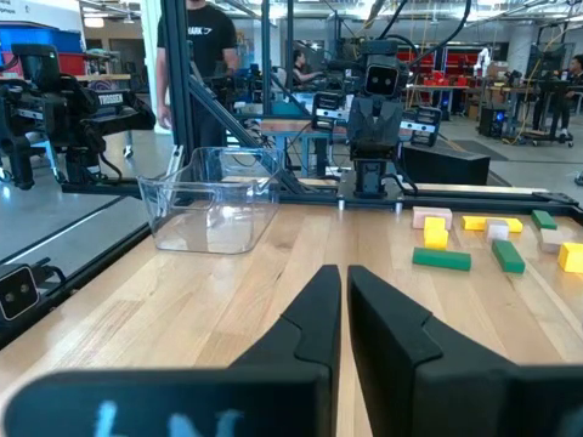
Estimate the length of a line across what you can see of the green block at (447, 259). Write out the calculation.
Physical size ~ 7.2 cm
Edge pixels: (413, 255), (470, 262)
Size in the image = sqrt((470 - 413)**2 + (262 - 255)**2) = 57 px
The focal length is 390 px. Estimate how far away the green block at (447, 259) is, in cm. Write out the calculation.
Depth = focal length * physical size / size in the image = 390 * 7.2 / 57 = 49.3 cm
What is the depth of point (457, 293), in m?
0.46
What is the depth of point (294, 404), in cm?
3.4
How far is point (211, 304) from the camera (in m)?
0.43
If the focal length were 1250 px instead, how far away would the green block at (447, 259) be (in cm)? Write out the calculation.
Depth = focal length * physical size / size in the image = 1250 * 7.2 / 57 = 157.9 cm
